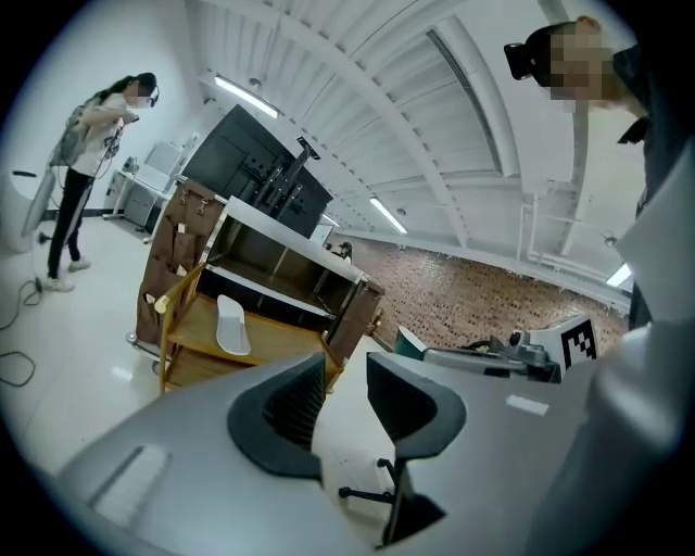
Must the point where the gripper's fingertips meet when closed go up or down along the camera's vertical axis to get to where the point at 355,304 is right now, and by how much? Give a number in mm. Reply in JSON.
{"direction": "down", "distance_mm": 121}

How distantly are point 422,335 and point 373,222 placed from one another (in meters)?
3.732

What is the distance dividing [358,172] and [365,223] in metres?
2.257

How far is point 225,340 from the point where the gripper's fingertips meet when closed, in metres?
0.518

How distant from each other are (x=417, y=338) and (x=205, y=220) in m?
3.419

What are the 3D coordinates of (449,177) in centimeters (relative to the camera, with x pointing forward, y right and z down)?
(198.0, 149.3, -145.5)

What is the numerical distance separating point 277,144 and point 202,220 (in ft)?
3.012

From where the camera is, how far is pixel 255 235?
1009mm

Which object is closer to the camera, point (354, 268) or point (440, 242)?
point (354, 268)

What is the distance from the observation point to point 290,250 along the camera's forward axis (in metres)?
1.137

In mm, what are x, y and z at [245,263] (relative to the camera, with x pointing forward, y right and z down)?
(981, -672, -83)

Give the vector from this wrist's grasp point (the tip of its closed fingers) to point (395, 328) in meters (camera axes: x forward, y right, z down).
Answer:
(3.376, 1.064, 1.123)

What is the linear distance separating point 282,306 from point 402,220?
3904 millimetres

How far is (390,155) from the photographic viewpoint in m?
2.236

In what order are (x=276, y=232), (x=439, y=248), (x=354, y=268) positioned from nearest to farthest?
(x=276, y=232)
(x=354, y=268)
(x=439, y=248)

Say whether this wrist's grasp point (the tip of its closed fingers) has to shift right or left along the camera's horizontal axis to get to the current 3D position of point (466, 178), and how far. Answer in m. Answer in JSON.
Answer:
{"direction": "right", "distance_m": 1.652}

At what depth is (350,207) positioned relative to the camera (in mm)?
4948

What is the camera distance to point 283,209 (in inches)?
46.34

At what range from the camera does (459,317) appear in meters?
2.655

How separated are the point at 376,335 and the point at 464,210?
3200mm

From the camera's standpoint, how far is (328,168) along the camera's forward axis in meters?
3.417

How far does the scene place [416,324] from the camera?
3.201 meters

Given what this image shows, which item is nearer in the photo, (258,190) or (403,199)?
(258,190)

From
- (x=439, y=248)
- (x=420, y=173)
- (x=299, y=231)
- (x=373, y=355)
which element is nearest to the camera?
(x=373, y=355)

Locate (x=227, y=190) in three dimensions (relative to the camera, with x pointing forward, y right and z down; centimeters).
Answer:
(90.6, -82.9, -59.0)

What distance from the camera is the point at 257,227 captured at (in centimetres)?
62.5

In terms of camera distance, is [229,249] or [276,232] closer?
[276,232]
